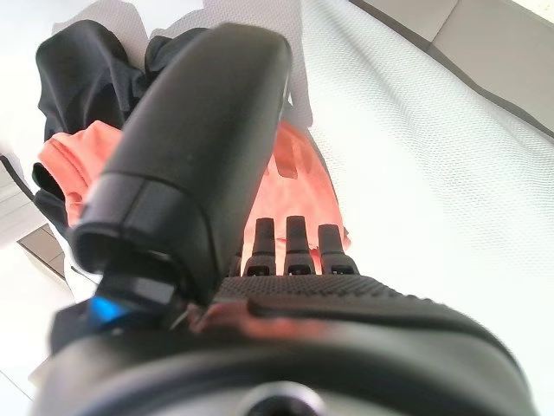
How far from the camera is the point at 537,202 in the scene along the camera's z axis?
19.3cm

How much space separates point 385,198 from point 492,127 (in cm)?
9.6

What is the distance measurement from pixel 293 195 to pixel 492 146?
15.6 cm

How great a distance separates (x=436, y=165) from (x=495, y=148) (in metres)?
0.045

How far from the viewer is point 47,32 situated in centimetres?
30.8

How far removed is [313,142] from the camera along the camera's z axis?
0.760 feet

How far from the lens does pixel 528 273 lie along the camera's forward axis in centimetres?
19.6

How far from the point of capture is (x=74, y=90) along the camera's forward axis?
292 mm

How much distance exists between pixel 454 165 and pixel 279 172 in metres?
0.135

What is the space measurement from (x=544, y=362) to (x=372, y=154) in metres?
0.219

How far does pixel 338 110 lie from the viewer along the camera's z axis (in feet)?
0.736

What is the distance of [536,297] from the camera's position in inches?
7.76

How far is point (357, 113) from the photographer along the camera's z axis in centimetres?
22.1

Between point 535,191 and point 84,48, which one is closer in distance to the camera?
point 535,191

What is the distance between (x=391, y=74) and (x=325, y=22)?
0.240ft

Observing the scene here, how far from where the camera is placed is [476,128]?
0.677ft

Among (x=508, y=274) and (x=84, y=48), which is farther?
(x=84, y=48)

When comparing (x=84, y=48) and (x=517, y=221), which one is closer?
(x=517, y=221)

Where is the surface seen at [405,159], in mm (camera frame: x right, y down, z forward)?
(120, -37, 213)

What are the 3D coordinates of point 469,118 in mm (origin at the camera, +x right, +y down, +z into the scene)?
(168, -69, 208)

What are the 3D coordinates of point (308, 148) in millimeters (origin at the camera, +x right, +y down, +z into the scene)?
(43, -47, 214)
